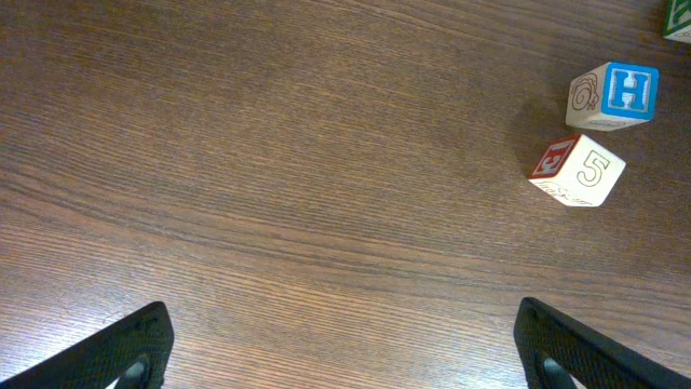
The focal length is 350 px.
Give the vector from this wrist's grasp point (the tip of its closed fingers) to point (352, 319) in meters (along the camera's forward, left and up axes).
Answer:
(0.123, -0.005, -0.043)

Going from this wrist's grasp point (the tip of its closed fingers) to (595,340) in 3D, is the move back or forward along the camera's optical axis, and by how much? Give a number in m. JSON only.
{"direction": "back", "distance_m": 0.027}

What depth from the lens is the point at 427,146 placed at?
8.75 inches

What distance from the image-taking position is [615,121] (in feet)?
0.670

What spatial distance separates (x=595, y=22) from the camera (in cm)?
22.7

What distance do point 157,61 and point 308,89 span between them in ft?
0.317

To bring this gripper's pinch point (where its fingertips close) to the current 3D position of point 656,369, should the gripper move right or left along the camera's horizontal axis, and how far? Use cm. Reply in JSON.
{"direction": "right", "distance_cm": 5.4}

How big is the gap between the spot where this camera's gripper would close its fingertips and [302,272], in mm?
126

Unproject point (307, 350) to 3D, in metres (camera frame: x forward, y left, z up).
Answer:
(0.217, 0.024, -0.096)

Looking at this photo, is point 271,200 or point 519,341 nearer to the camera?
point 519,341

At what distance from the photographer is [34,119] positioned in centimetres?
21.5

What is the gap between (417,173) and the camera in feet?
0.727

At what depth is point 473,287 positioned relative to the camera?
0.221 metres

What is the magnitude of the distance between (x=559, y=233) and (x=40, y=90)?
34.0 cm

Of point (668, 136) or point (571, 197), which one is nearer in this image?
point (571, 197)

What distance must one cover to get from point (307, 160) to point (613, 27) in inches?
8.61

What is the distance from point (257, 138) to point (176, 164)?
2.08 inches

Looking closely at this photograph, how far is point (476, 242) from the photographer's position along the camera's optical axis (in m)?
0.222

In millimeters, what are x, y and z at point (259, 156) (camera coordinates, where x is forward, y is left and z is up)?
(219, 54, 25)

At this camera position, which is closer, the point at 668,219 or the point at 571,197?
the point at 571,197

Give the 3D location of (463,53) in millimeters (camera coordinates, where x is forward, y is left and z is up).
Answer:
(224, -76, 91)

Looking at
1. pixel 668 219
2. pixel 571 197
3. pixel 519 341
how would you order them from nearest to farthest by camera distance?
pixel 519 341 → pixel 571 197 → pixel 668 219

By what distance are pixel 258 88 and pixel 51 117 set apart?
0.130 metres

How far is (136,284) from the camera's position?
0.215m

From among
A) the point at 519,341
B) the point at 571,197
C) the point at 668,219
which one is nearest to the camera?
the point at 519,341

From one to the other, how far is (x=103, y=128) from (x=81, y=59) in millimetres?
45

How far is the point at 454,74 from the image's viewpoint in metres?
0.224
